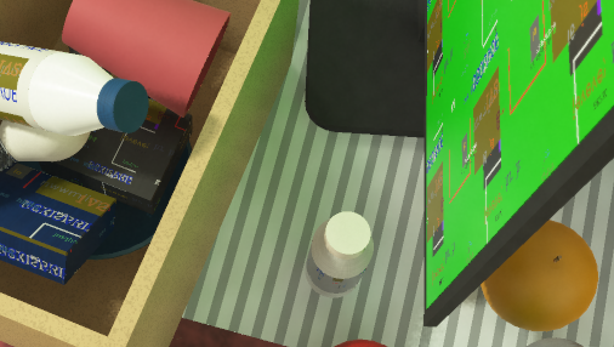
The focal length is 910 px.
Input: I'd like the distance from the camera to the surface at (158, 279). Measure in inches.
Output: 20.8 inches
Input: the surface at (567, 262) further than 50 inches from cam
True or false?
Output: False
Input: Depth reading at the surface at (592, 192)? Measure in inches.
Output: 29.4 inches
Input: Range to the surface at (35, 252)? Measure in inches.
Output: 23.0 inches
Input: The cup seen at (146, 35) is how far from the camera? Measure in inches.
Output: 23.2 inches
